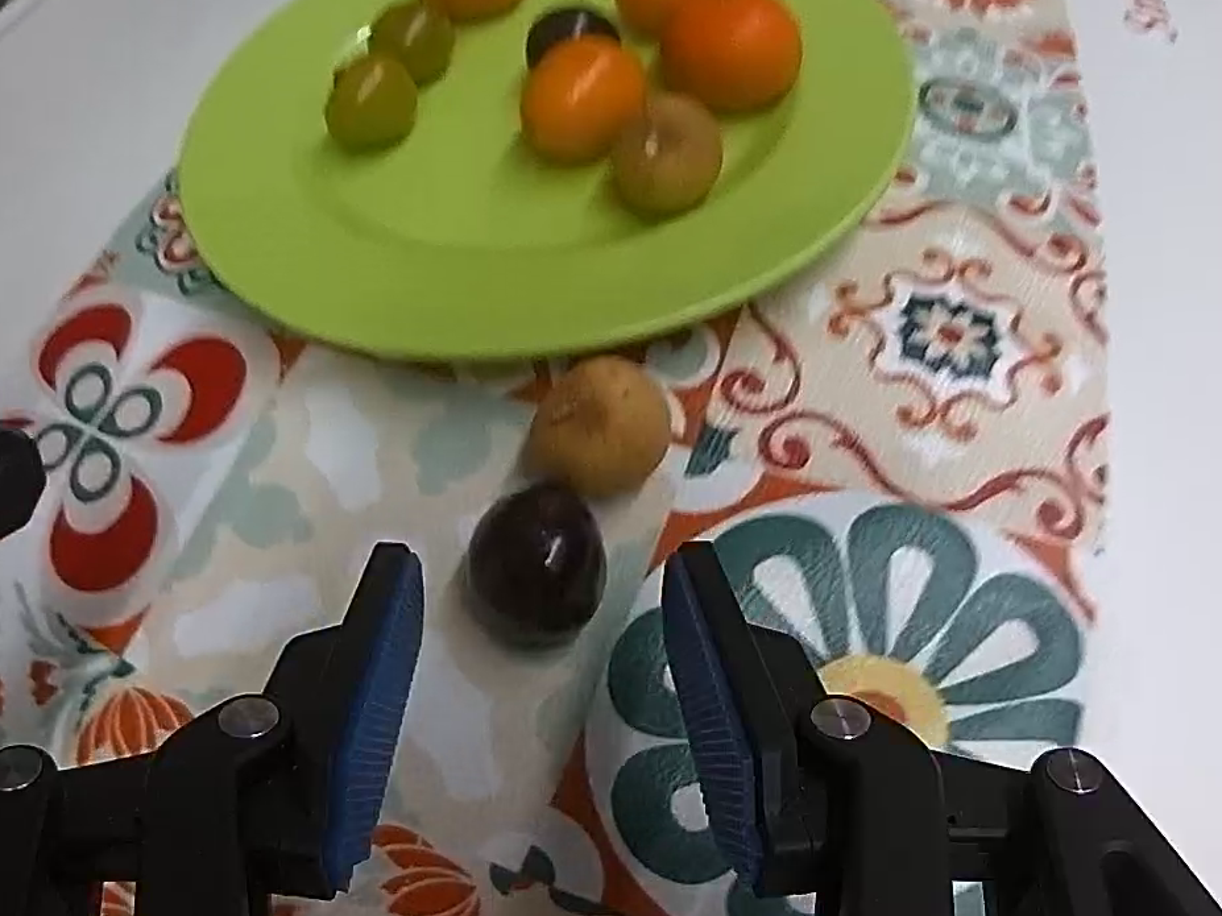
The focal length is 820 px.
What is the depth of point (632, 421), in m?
0.148
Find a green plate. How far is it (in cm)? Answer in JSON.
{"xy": [446, 243], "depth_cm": 20.7}
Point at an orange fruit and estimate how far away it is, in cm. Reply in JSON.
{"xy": [584, 88], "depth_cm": 20.0}
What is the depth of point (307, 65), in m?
0.257
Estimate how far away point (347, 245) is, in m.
0.201
